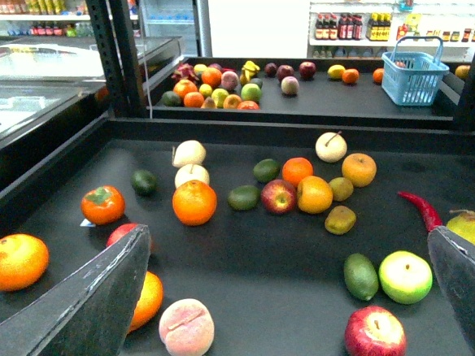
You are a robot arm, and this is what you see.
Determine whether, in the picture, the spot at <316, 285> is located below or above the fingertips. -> below
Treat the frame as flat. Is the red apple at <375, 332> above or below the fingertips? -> below
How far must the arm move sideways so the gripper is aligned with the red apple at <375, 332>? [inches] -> right by 5.8 inches
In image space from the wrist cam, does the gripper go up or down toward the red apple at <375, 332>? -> down
